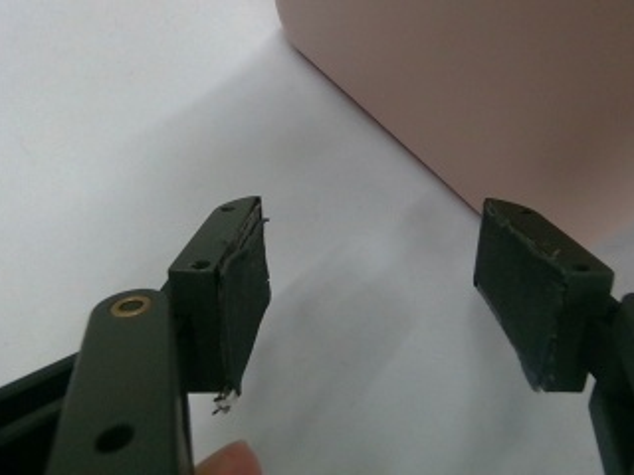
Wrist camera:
Let me know the depth of the surface at (236, 329). Tell me briefly.
Approximately 82 mm.
Let me know the depth of the surface at (474, 299). Tell me briefly.
Approximately 127 mm.
Let me know the depth of the surface at (163, 339). Tell me briefly.
Approximately 64 mm.
Let me know the depth of the surface at (424, 244). Tell me briefly.
Approximately 136 mm.
Let me know the depth of the surface at (161, 101). Tell me briefly.
Approximately 167 mm.
Let me know the depth of the surface at (543, 341). Tell me briefly.
Approximately 77 mm.
Looking at this photo, what's the depth of the surface at (579, 177)? Answer in a sentence.
Its depth is about 95 mm.
